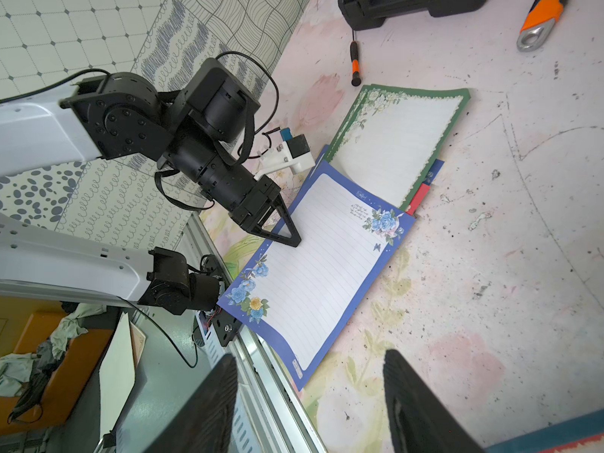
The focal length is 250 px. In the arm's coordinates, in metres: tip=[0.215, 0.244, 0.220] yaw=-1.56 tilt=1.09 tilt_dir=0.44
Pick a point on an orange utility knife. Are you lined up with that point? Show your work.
Orange utility knife: pixel (527, 44)
Going straight down, the gripper lands at: (444, 364)
Gap right in the picture ≈ 0.147 m
Gap up in the picture ≈ 0.278 m
Picture right, in the arm's axes = (cos(yaw), sin(yaw)) = (cos(-1.56), sin(-1.56)) = (0.011, -1.000)
Picture up, in the arm's axes = (-sin(yaw), cos(yaw)) = (1.000, 0.011)
Move = gap right × picture right + gap up × picture up = 0.147 × (0.011, -1.000) + 0.278 × (1.000, 0.011) = (0.280, -0.144) m
Target = tip + move = (0.215, 0.244) + (0.280, -0.144) = (0.495, 0.100) m
Length of the move = √(0.280² + (-0.144)²) = 0.315 m
Lined up (within 0.02 m)? 0.315 ≥ 0.02, so no
